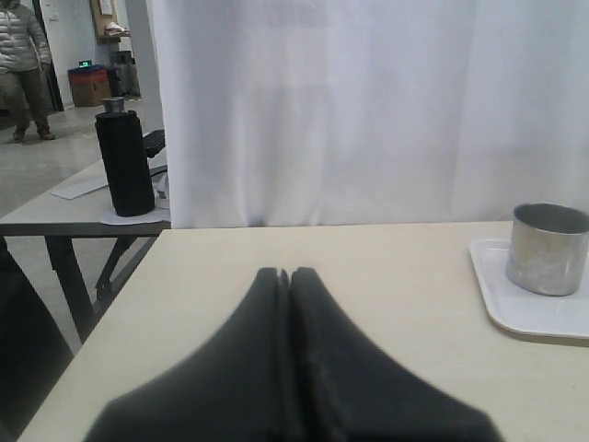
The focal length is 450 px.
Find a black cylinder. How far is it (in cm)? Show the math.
Position in the image: (120, 131)
Endpoints: (115, 113), (137, 215)
Span in the image = sqrt((137 - 115)^2 + (215 - 113)^2) = 104 px
Physical span ≈ 17.7 cm
Distance = focal length * physical span / span in the image = 450 * 17.7 / 104 = 76.6 cm
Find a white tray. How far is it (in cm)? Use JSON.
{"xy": [520, 310], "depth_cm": 48.3}
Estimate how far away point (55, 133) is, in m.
4.075
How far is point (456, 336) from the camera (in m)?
0.453
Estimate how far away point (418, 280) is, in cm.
55.1
